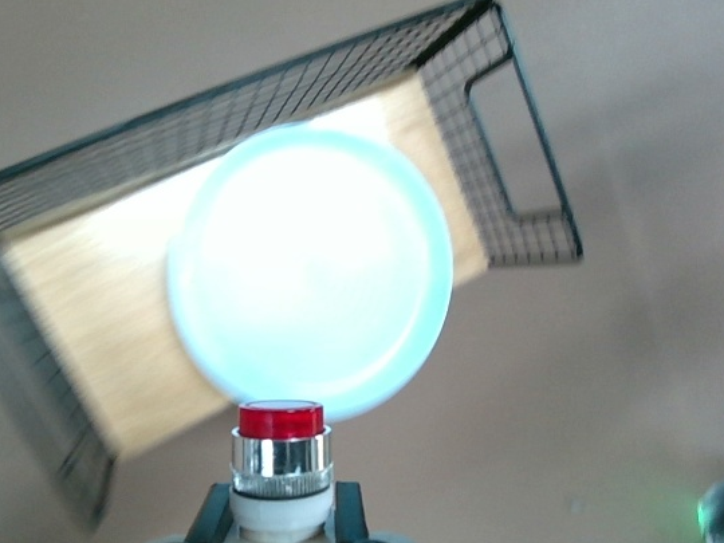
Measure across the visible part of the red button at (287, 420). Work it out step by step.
Actual size: about 2.2 cm
Edge pixels: (239, 420), (322, 420)
Size in pixels = 322 - 239 = 83 px
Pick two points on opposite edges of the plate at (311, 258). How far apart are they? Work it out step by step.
Actual size: about 18.4 cm
Edge pixels: (175, 240), (448, 302)
Size in pixels = sqrt((448 - 175)^2 + (302 - 240)^2) = 280 px
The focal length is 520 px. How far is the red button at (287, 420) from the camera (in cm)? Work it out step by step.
Depth = focal length * actual size / size in pixels = 520 * 2.2 / 83 = 13.8 cm
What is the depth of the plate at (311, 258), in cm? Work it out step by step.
Depth = focal length * actual size / size in pixels = 520 * 18.4 / 280 = 34.2 cm
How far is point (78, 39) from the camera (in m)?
0.44
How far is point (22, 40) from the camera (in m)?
0.42
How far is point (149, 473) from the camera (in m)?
0.48
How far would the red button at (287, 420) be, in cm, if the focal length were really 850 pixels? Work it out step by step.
Depth = focal length * actual size / size in pixels = 850 * 2.2 / 83 = 22.5 cm
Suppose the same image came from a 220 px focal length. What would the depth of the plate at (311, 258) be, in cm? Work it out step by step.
Depth = focal length * actual size / size in pixels = 220 * 18.4 / 280 = 14.5 cm
